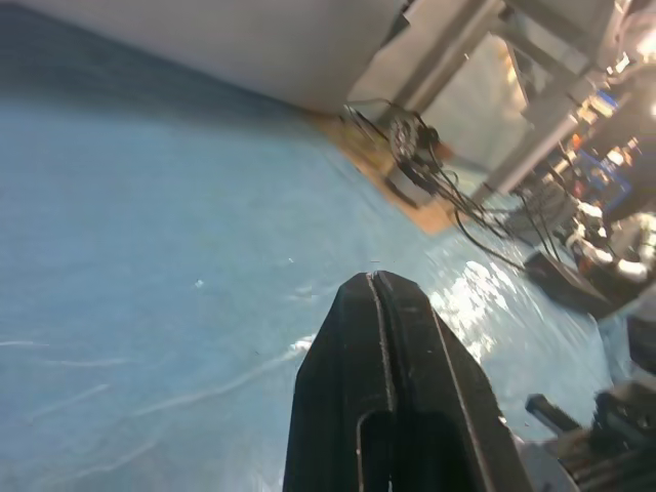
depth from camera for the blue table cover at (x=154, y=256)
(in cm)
Roughly 23.8 centimetres.
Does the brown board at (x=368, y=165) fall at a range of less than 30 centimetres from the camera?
No.
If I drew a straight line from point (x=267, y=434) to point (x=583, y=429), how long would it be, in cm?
Roughly 16.9 centimetres.
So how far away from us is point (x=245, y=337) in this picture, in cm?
Roughly 23.4 centimetres.
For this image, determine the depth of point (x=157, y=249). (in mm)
Roughly 244 millimetres.
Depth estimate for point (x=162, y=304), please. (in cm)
Roughly 21.6 centimetres.
